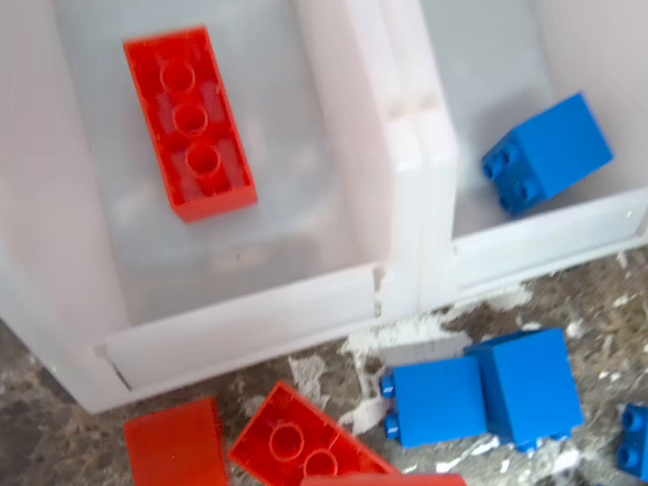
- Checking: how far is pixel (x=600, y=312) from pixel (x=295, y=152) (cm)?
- 17 cm
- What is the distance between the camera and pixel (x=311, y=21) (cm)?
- 20 cm
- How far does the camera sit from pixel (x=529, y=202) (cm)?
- 19 cm
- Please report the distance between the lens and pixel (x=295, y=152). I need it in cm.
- 21 cm
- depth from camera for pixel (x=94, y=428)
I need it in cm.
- 18 cm
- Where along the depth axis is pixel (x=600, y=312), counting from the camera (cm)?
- 21 cm
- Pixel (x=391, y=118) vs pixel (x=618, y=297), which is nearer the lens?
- pixel (x=391, y=118)
